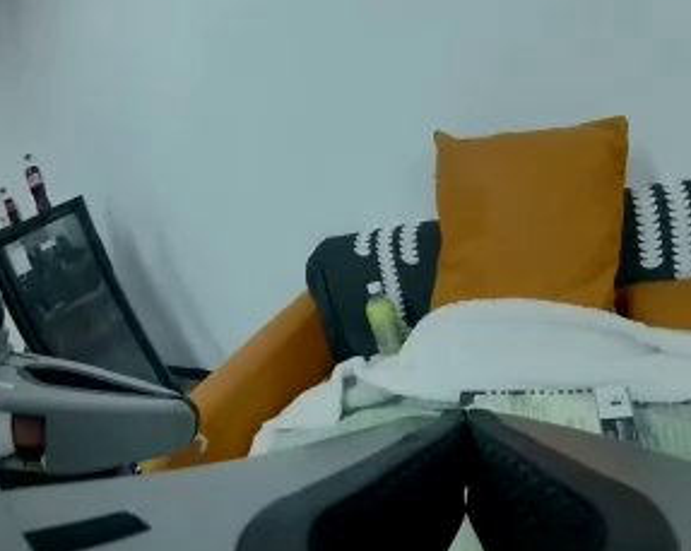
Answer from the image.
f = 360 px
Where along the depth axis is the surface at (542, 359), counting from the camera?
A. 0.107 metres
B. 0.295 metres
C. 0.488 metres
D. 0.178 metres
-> C. 0.488 metres
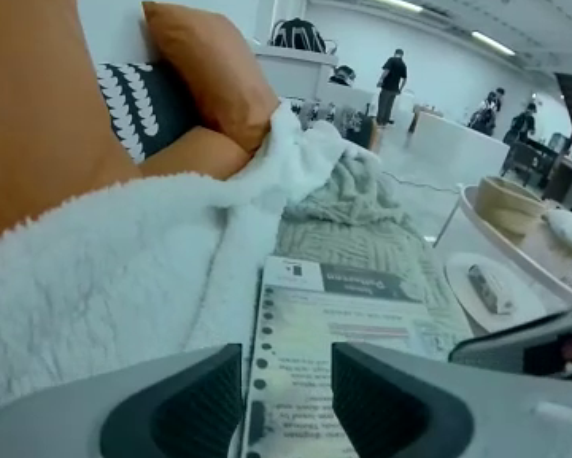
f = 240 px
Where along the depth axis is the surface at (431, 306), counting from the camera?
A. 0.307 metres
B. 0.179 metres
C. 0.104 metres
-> A. 0.307 metres
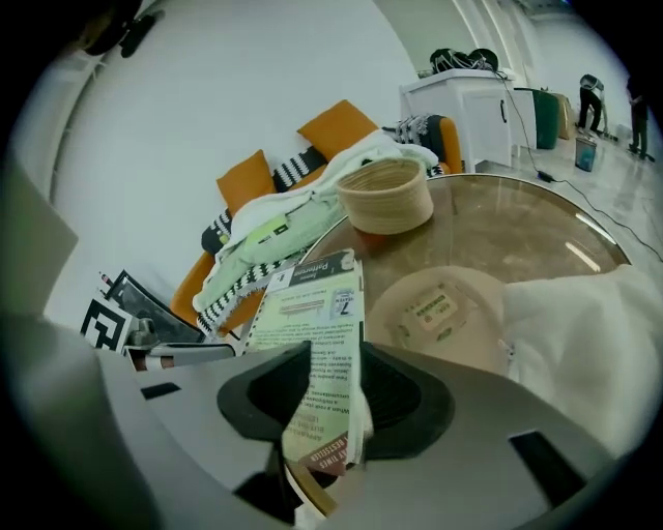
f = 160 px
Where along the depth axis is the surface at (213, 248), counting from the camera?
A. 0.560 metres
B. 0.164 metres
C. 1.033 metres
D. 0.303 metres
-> C. 1.033 metres
